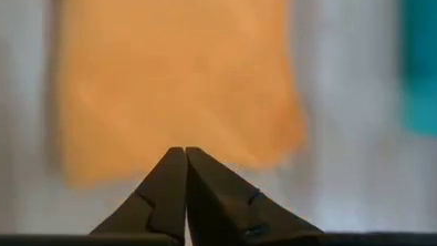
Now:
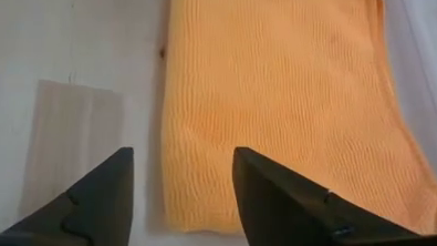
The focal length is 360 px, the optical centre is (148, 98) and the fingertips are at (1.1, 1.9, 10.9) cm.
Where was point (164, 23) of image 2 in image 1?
out of view
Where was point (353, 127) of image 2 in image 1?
[244, 64]
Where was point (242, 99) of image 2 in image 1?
[145, 46]
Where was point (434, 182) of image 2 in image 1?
[300, 112]
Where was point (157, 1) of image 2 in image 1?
out of view
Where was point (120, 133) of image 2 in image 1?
[8, 75]
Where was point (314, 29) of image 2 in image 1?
out of view
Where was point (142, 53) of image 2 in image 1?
out of view
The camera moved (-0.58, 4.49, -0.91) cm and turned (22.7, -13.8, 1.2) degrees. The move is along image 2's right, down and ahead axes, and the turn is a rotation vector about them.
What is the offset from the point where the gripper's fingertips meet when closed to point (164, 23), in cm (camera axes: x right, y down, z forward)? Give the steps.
In image 1: out of view, so can't triangulate
Estimated depth ≈ 18.7 cm
Right of the camera = (x − centre x) × depth ÷ focal length = (164 − 148) × 18.7 ÷ 360 = 0.8 cm
Down from the camera = (y − centre y) × depth ÷ focal length = (23 − 98) × 18.7 ÷ 360 = -3.9 cm
From the fingertips = (right, down, depth) − fingertips = (0.8, -3.9, 18.7) − (1.1, 1.9, 10.9) = (-0.3, -5.8, 7.8) cm
Would closing now pinch that exact spot? no
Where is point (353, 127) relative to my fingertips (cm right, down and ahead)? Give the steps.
In image 1: (244, 64)
Lens distortion: small
Corrected for the turn = (244, 64) rotated by (-22.7, 13.8, -1.2) degrees = (354, 212)
Shift in y = 212 − 127 = 85 px
Pixels from centre = 212 − 98 = 114 px
Depth = (focal length × move down − pixels from centre × move ahead) ÷ shift = (360 × 4.49 − 114 × (-0.91)) ÷ 85 = (1616.4 − (-103.74)) ÷ 85 = 1720.14 ÷ 85 = 20.2 cm
Right of the camera = (x − centre x) × depth ÷ focal length = (353 − 148) × 20.2 ÷ 360 = 11.5 cm
Down from the camera = (y − centre y) × depth ÷ focal length = (127 − 98) × 20.2 ÷ 360 = 1.6 cm
From the fingertips = (right, down, depth) − fingertips = (11.5, 1.6, 20.2) − (1.1, 1.9, 10.9) = (10.4, -0.3, 9.3) cm
Would closing now pinch that exact spot? no
